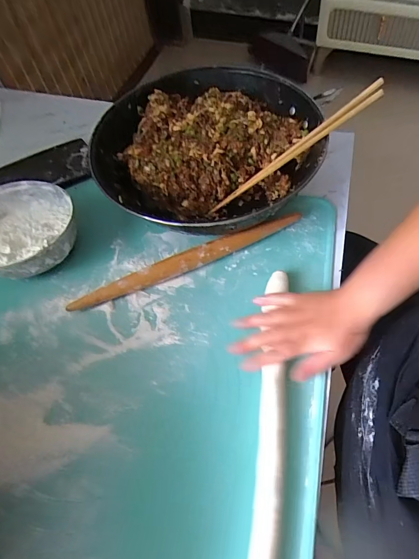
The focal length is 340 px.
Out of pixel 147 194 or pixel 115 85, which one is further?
pixel 115 85

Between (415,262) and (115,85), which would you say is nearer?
(415,262)

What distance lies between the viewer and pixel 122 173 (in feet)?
1.770

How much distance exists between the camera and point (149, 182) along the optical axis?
51.9cm

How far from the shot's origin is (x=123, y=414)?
1.227 feet

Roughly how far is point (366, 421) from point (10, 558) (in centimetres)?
34.6

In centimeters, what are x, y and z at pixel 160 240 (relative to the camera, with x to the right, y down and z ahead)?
(-6.2, -5.1, 51.4)

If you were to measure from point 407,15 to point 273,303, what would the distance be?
71.49 inches

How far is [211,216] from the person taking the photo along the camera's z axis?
0.533 m

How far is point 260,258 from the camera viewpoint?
1.567 feet

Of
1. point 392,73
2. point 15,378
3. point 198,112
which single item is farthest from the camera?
point 392,73

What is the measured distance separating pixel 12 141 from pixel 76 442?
556 millimetres

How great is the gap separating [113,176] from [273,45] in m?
1.855

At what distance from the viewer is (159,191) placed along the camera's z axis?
1.708 ft

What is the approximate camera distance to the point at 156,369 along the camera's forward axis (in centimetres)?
39.8

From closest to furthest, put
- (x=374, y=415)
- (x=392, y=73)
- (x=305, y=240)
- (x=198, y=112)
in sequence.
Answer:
(x=374, y=415), (x=305, y=240), (x=198, y=112), (x=392, y=73)

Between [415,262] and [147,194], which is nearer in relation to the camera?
[415,262]

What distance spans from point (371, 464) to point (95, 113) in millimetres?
722

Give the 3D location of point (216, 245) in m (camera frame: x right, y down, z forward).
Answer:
(0.015, -0.042, 0.468)

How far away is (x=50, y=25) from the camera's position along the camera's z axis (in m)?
1.459

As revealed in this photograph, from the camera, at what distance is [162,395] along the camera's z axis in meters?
0.382

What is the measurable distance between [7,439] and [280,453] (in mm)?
278

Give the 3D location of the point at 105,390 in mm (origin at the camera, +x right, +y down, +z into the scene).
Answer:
(-110, 126, 392)
